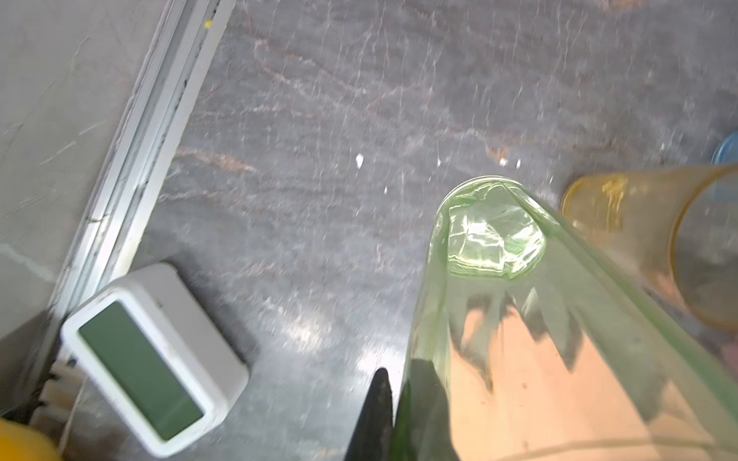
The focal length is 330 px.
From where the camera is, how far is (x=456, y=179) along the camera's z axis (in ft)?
0.964

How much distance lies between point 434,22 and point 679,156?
0.253 metres

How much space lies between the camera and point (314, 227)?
0.313m

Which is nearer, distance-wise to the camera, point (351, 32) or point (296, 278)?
point (351, 32)

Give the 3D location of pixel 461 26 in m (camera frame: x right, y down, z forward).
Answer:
(0.081, -0.167, 0.270)

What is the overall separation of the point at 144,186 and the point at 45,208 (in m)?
0.091

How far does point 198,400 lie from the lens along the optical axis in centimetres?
29.6

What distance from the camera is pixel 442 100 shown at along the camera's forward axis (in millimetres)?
282

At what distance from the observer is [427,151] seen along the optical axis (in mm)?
292

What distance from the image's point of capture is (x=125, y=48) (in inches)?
12.60

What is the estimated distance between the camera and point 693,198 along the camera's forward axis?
0.149 m

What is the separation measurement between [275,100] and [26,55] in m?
0.166

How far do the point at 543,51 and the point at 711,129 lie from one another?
0.172 m

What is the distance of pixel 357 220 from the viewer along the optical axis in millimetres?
309

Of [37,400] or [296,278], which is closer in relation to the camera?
[296,278]

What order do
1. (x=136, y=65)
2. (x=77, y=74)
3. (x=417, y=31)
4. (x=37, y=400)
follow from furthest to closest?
(x=37, y=400) > (x=136, y=65) > (x=77, y=74) > (x=417, y=31)

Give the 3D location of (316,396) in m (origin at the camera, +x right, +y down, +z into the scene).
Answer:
(-0.047, 0.146, 0.343)
